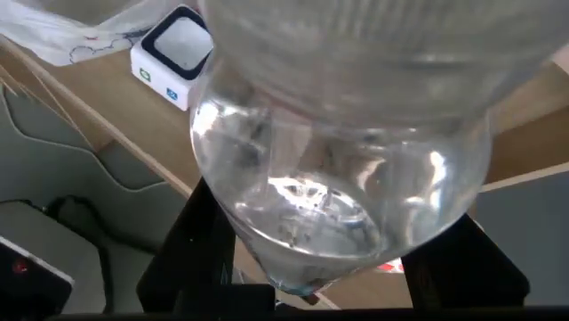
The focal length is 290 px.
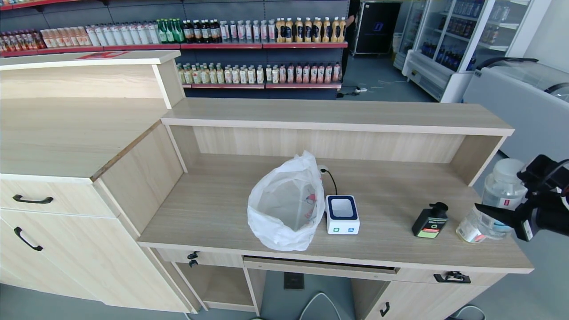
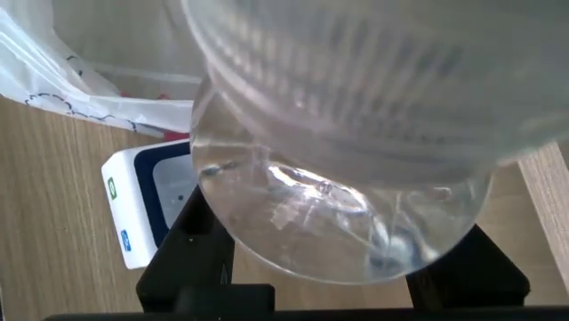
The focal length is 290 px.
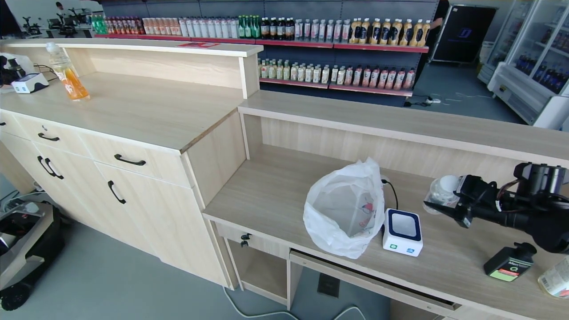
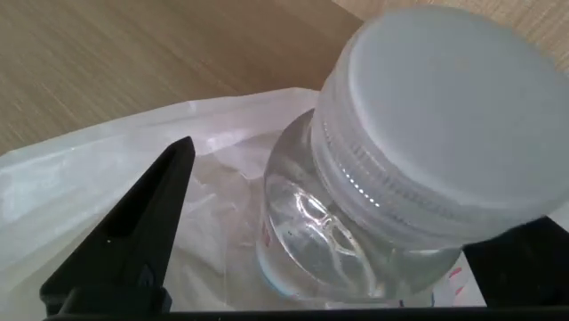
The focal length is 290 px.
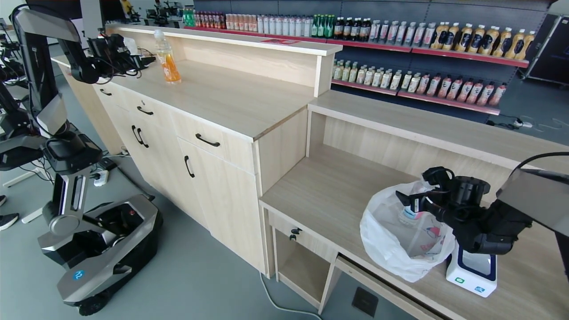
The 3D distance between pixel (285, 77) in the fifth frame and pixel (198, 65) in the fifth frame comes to 7.3 centimeters.
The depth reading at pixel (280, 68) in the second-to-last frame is 25.0 centimeters.
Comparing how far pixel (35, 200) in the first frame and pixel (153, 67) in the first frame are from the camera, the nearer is pixel (153, 67) in the first frame.
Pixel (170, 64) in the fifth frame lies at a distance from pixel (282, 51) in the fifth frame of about 9.6 centimeters.
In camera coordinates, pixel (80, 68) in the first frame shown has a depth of 40.1 centimeters.
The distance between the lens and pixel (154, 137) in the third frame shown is 28.8 centimeters.
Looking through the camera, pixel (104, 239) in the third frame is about 25.4 centimeters away.
